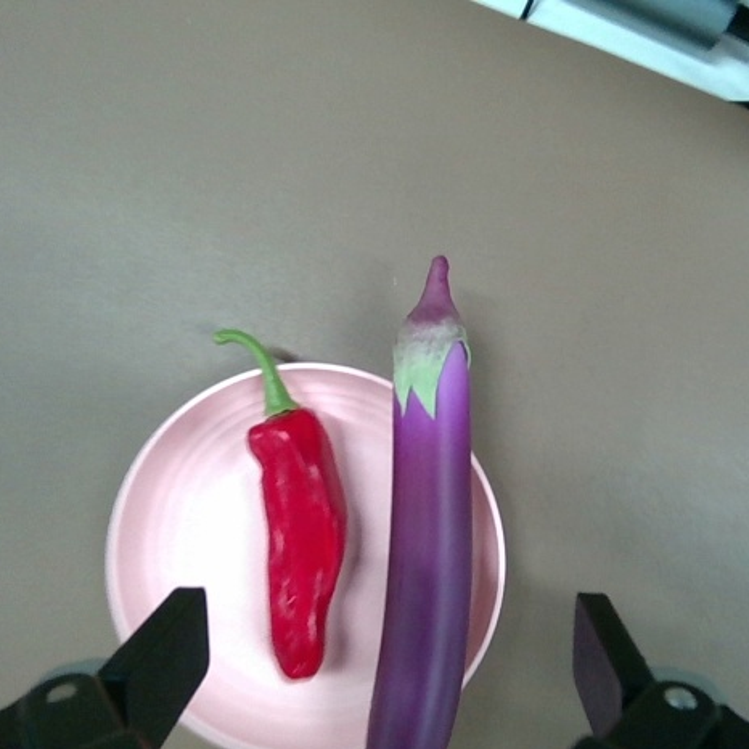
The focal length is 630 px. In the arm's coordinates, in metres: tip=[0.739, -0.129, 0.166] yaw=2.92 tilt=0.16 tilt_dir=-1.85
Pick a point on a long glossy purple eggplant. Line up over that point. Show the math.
Long glossy purple eggplant: pixel (420, 671)
Where the gripper would land: (406, 551)
Error right in the picture ≈ 0.005 m
Error up in the picture ≈ -0.052 m
Picture right, in the arm's axes = (cos(yaw), sin(yaw)) = (cos(2.92), sin(2.92)) = (-0.976, 0.220)
Picture up, in the arm's axes = (-sin(yaw), cos(yaw)) = (-0.220, -0.976)
Move = error right × picture right + error up × picture up = 0.005 × (-0.976, 0.220) + (-0.052) × (-0.220, -0.976) = (0.007, 0.052) m
Goal = tip + move = (0.739, -0.129) + (0.007, 0.052) = (0.746, -0.077) m
Distance to move = √(0.007² + 0.052²) = 0.052 m
Lined up before moving (within 0.02 m)? 0.052 ≥ 0.02, so no
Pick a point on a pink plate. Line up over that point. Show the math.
Pink plate: pixel (188, 518)
Where the gripper would land: (406, 551)
Error right in the picture ≈ -0.117 m
Error up in the picture ≈ 0.010 m
Picture right, in the arm's axes = (cos(yaw), sin(yaw)) = (cos(2.92), sin(2.92)) = (-0.976, 0.220)
Picture up, in the arm's axes = (-sin(yaw), cos(yaw)) = (-0.220, -0.976)
Move = error right × picture right + error up × picture up = -0.117 × (-0.976, 0.220) + 0.010 × (-0.220, -0.976) = (0.112, -0.036) m
Goal = tip + move = (0.739, -0.129) + (0.112, -0.036) = (0.851, -0.165) m
Distance to move = √(0.112² + (-0.036)²) = 0.118 m
Lined up before moving (within 0.02 m)? 0.118 ≥ 0.02, so no
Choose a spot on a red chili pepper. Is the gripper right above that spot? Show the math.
Red chili pepper: pixel (302, 491)
Where the gripper would land: (406, 551)
Error right in the picture ≈ -0.050 m
Error up in the picture ≈ 0.026 m
Picture right, in the arm's axes = (cos(yaw), sin(yaw)) = (cos(2.92), sin(2.92)) = (-0.976, 0.220)
Picture up, in the arm's axes = (-sin(yaw), cos(yaw)) = (-0.220, -0.976)
Move = error right × picture right + error up × picture up = -0.050 × (-0.976, 0.220) + 0.026 × (-0.220, -0.976) = (0.043, -0.036) m
Goal = tip + move = (0.739, -0.129) + (0.043, -0.036) = (0.782, -0.165) m
Distance to move = √(0.043² + (-0.036)²) = 0.056 m
Lined up (within 0.02 m)? 0.056 ≥ 0.02, so no
